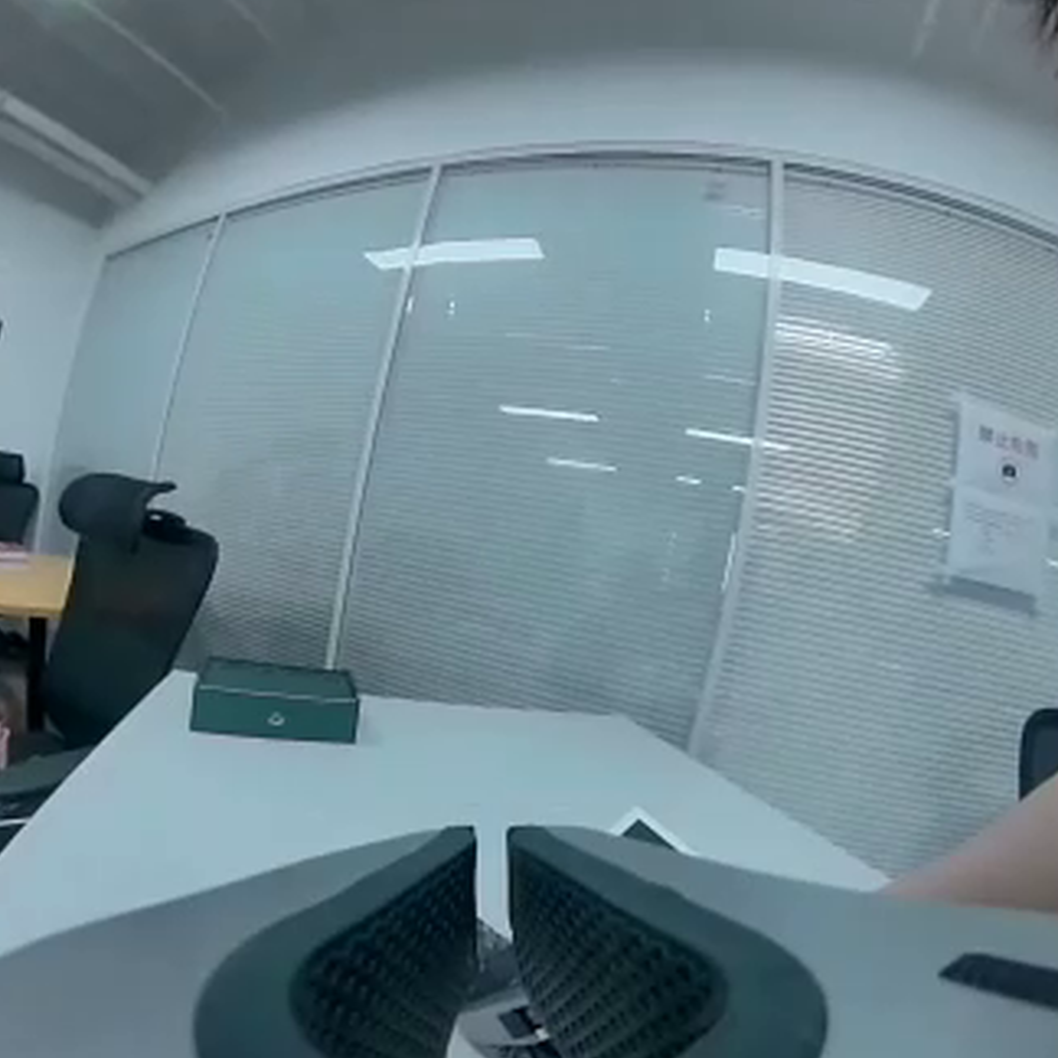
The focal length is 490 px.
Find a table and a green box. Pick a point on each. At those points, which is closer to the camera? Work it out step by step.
Table: at (220, 821), depth ≈ 44.8 cm
Green box: at (275, 703), depth ≈ 65.7 cm
Depths: 44.8 < 65.7
Closer to the camera: table
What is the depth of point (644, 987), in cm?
6.1
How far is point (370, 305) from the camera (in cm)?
145.7
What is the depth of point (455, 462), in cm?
136.1
